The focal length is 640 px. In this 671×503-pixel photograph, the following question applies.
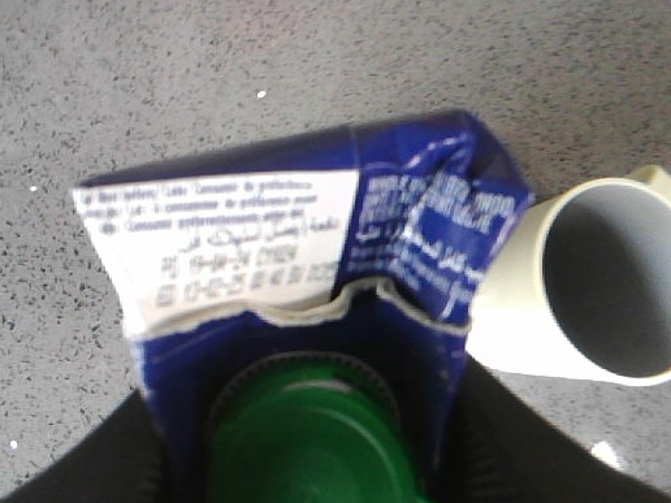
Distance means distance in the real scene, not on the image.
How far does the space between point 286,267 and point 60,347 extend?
0.251m

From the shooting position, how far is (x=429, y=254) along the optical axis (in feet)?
0.279

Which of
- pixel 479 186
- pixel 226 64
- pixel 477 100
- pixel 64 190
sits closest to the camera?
pixel 479 186

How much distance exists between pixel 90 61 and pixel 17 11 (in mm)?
43

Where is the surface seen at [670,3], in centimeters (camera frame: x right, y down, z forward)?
(21.5, -16.0, 40.7)

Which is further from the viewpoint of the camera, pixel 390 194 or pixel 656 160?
pixel 656 160

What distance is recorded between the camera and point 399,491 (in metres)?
0.084

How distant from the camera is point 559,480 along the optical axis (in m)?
0.075

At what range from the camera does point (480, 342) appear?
324 mm

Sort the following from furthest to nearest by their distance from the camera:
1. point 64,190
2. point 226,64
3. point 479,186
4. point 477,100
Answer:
point 477,100 → point 226,64 → point 64,190 → point 479,186

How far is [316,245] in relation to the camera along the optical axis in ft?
0.270

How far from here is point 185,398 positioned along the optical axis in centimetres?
8.7

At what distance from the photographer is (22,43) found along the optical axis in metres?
0.317

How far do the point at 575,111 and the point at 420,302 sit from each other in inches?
13.12

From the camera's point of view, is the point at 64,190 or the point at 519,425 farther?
the point at 64,190

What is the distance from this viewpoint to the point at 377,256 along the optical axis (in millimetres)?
88

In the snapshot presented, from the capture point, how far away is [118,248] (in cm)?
7.3

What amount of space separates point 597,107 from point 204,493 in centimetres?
36.0

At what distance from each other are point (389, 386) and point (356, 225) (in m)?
0.028

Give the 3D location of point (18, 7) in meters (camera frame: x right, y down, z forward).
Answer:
(-0.161, -0.124, 0.319)

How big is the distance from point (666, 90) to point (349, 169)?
1.275 feet

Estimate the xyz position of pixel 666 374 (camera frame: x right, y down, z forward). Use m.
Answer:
(0.129, 0.048, 0.256)

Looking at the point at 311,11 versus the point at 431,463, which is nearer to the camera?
the point at 431,463
